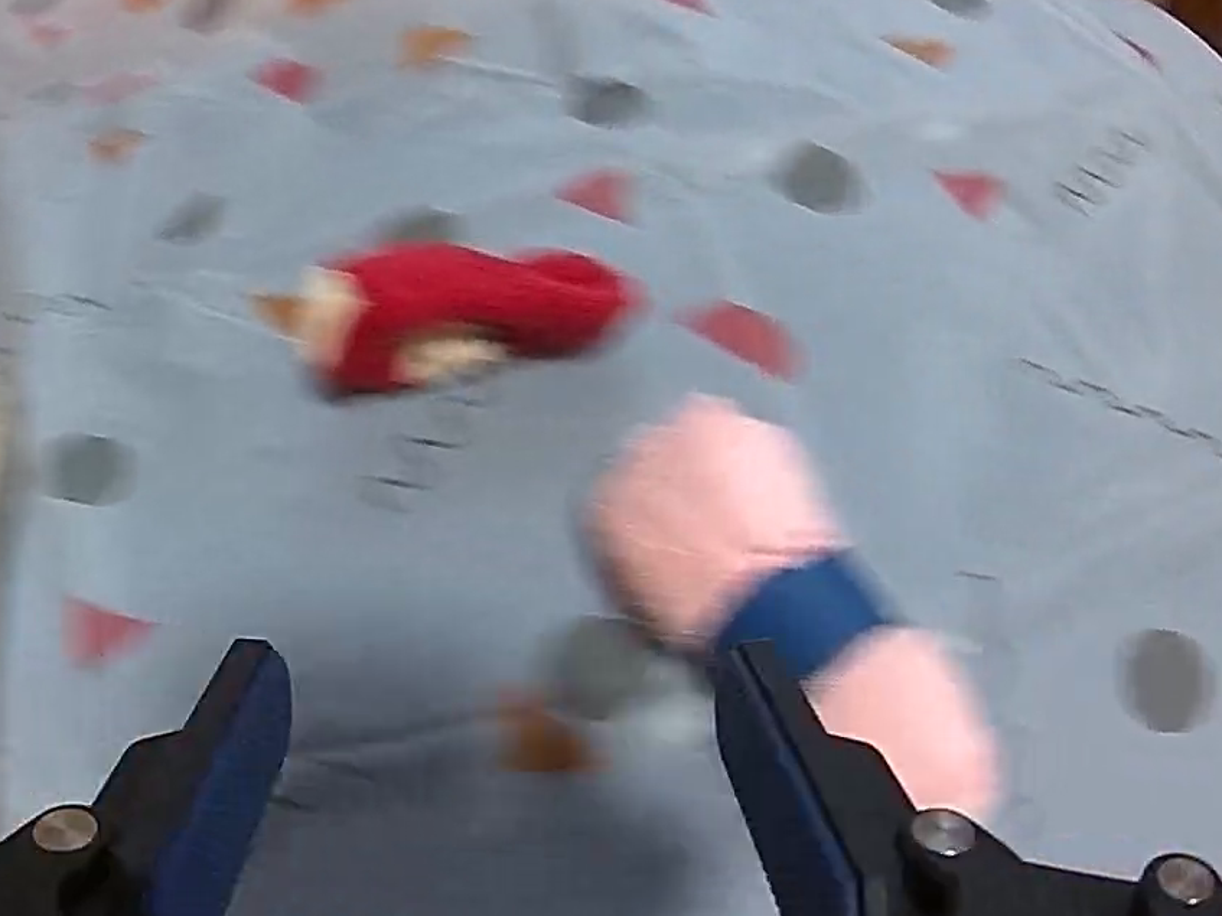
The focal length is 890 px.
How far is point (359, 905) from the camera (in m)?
0.20
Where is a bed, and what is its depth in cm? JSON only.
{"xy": [522, 61], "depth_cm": 35.6}
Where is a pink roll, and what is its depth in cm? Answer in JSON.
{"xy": [753, 566], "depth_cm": 20.0}
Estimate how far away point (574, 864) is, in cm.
20.0
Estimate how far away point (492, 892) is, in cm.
19.9
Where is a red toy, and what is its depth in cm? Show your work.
Position in the image: (465, 313)
Opposite edges: (434, 240), (463, 374)
Span in the image = √((463 - 434)² + (374 - 240)²) = 137 px
Actual span ≈ 4.3 cm
Depth = focal length · actual span / span in the image = 890 · 4.3 / 137 = 27.9 cm
